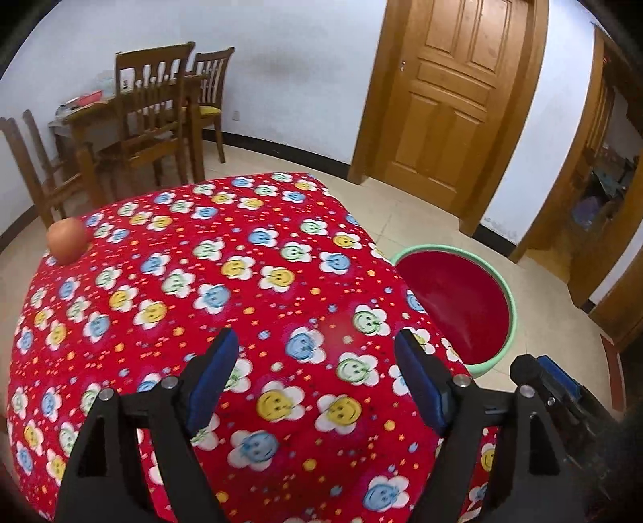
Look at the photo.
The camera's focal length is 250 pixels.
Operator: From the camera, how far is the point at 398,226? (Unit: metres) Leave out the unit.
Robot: 1.416
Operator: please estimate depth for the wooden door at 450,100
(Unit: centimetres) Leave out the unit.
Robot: 117.9
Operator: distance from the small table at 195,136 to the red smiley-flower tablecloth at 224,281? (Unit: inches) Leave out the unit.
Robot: 54.4
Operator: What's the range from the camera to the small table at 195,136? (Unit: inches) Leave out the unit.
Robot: 47.1
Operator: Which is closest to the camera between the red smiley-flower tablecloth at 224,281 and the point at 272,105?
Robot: red smiley-flower tablecloth at 224,281
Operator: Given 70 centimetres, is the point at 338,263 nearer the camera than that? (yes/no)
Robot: yes
